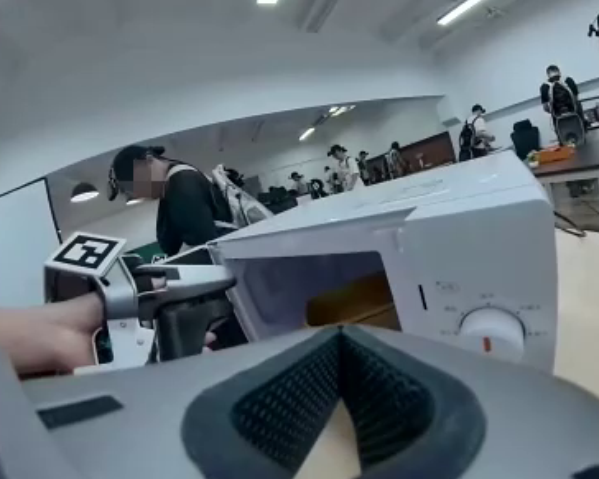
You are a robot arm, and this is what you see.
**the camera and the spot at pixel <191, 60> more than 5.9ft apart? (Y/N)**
Y.

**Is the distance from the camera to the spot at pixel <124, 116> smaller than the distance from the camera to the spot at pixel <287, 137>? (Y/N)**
Y.

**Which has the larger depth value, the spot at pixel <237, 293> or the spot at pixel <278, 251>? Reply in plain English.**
the spot at pixel <237, 293>

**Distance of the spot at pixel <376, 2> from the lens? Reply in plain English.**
Approximately 7.9ft.

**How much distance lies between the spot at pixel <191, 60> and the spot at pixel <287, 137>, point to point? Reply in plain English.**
approx 9.7ft

